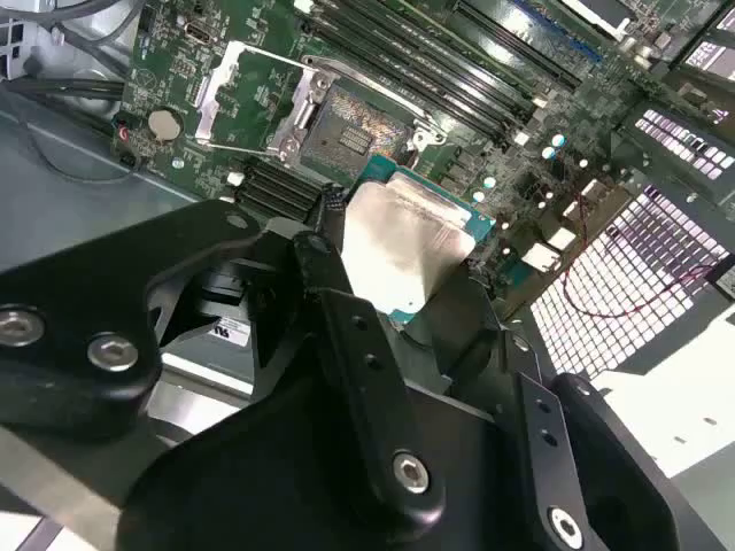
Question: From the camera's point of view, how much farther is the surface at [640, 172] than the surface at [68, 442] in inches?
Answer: 8.9 inches

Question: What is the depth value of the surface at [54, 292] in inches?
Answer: 2.5 inches

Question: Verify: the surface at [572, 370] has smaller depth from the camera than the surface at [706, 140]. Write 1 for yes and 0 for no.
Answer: 0

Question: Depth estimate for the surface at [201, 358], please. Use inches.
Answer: 8.7 inches

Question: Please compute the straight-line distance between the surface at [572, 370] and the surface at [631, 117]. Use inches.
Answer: 6.4 inches

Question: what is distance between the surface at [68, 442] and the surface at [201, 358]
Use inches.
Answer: 6.8 inches

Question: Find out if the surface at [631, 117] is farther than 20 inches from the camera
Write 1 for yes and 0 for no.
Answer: 0

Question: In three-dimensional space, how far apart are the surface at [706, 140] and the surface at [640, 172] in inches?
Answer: 2.5 inches

